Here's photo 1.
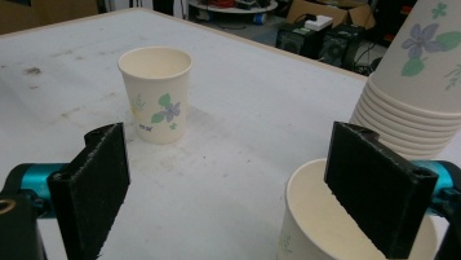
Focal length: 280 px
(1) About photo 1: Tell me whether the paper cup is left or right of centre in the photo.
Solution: left
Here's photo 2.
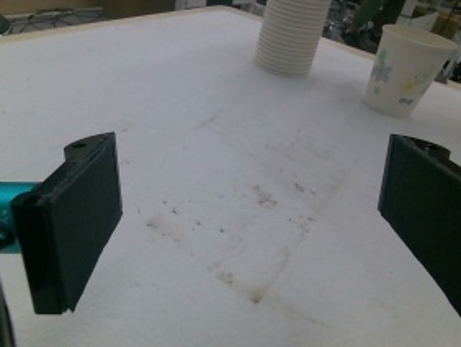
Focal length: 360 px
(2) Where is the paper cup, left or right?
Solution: right
